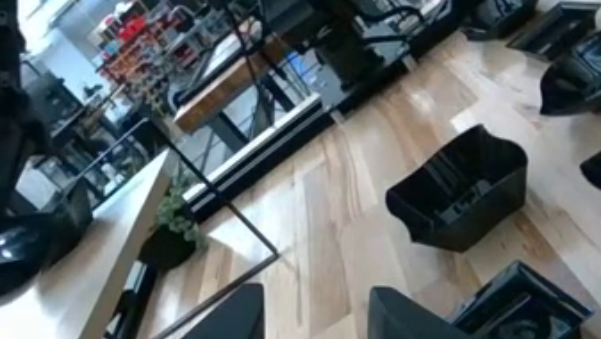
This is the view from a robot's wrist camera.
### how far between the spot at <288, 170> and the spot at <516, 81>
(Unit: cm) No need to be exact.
~30 cm

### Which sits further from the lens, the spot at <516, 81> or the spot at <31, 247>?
the spot at <516, 81>

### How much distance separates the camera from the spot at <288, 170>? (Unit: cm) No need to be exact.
~73 cm

